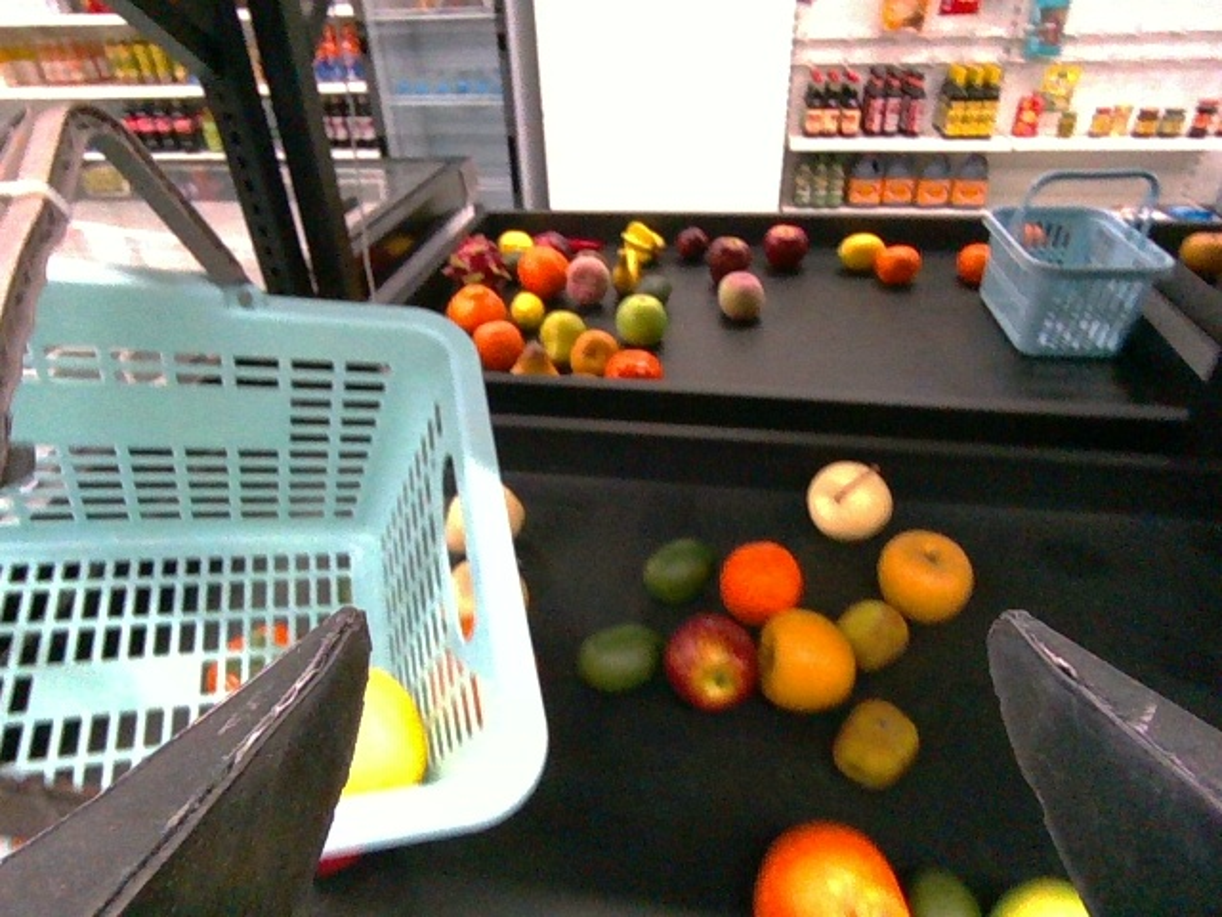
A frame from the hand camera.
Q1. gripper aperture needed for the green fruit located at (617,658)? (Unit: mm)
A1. 81 mm

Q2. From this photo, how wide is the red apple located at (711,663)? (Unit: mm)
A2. 80 mm

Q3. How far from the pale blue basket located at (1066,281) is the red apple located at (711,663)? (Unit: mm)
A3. 844 mm

